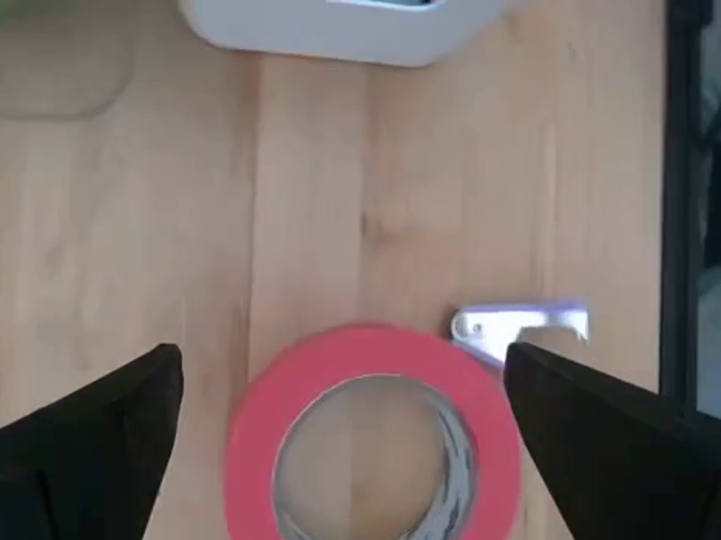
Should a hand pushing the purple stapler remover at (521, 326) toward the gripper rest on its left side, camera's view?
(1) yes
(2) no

2

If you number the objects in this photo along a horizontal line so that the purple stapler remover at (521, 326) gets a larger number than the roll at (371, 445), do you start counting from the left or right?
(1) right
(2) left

2

